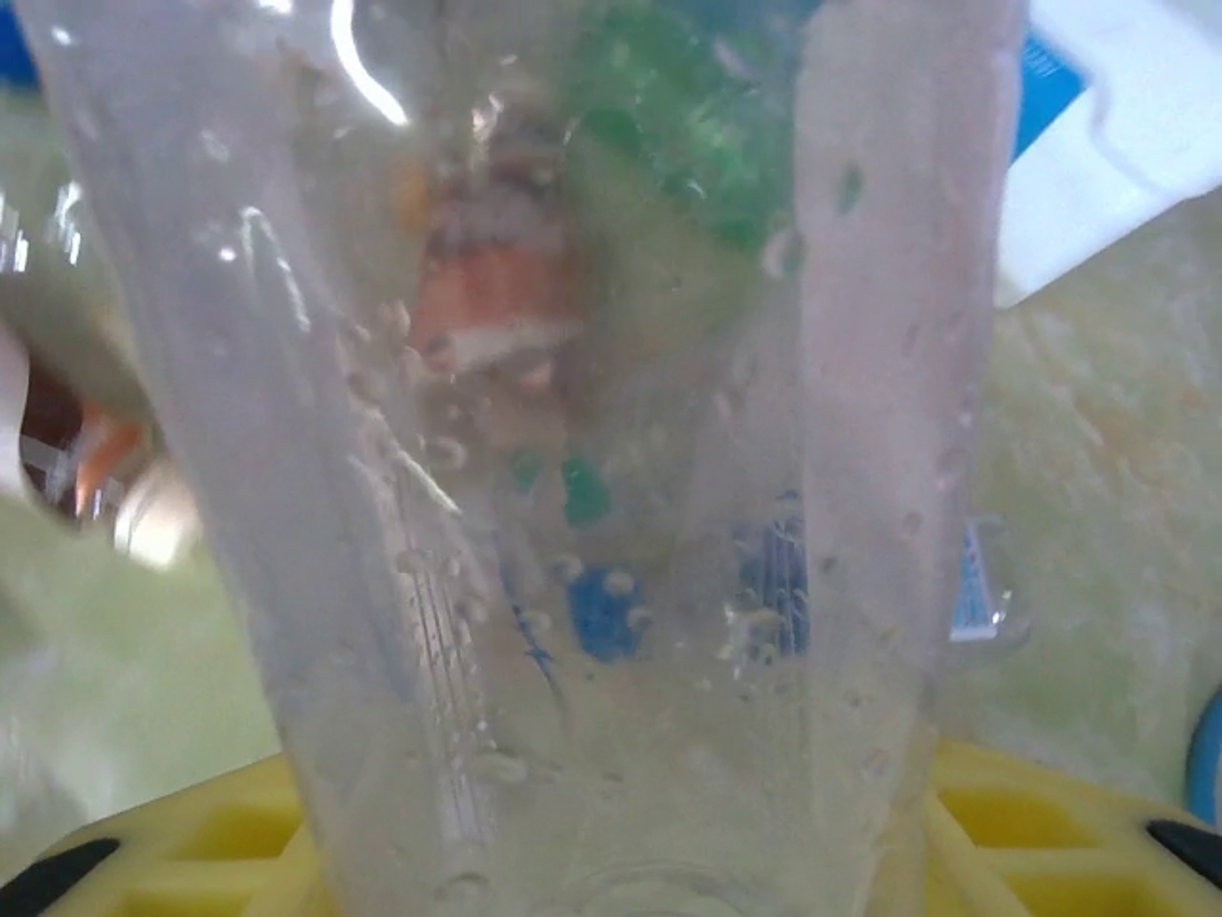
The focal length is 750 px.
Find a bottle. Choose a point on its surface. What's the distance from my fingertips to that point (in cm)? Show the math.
Where the fingertips would meet: at (630, 751), depth ~ 9.3 cm
Bottle: at (90, 467), depth ~ 22.5 cm
Forward = object depth - fingertip depth = 22.5 - 9.3 = 13.2 cm
Right of the fingertips ~ -16.2 cm
Down from the fingertips ~ -3.4 cm
Straight-line distance = sqrt(forward**2 + right**2 + down**2) = sqrt(13.2**2 + (-16.2)**2 + (-3.4)**2) = 21.2 cm
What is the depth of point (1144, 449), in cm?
35.2
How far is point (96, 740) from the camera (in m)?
0.230
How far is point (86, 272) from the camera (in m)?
0.277
